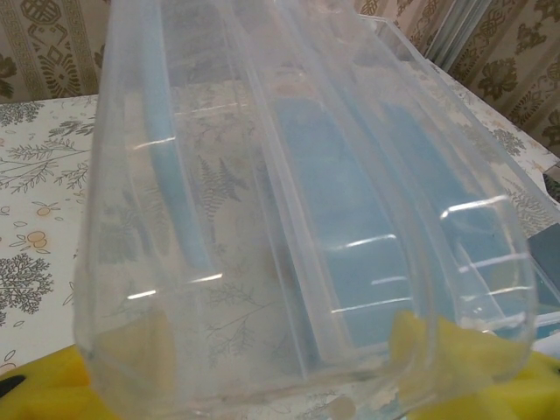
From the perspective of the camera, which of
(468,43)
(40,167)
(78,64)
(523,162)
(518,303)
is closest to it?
(518,303)

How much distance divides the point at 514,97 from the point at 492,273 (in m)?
0.503

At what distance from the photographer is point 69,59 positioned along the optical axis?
0.358 meters

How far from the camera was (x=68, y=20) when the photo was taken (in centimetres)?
33.3

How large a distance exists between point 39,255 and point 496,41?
0.718 metres

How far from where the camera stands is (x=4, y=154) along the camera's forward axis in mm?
297

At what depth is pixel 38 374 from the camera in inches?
2.57

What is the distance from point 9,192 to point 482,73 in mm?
719

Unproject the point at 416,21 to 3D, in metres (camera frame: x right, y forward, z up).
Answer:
(0.231, 0.582, 0.326)

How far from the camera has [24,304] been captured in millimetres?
225

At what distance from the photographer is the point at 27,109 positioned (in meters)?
0.337

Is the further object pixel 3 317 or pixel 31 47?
pixel 31 47

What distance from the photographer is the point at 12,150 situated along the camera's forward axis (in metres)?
0.302

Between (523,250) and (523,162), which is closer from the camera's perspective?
(523,250)

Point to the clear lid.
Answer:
[289, 219]

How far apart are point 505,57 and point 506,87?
4.9 cm

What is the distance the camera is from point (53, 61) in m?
0.352

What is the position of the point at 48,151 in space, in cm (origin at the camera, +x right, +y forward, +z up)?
(-21.5, 31.0, 5.4)
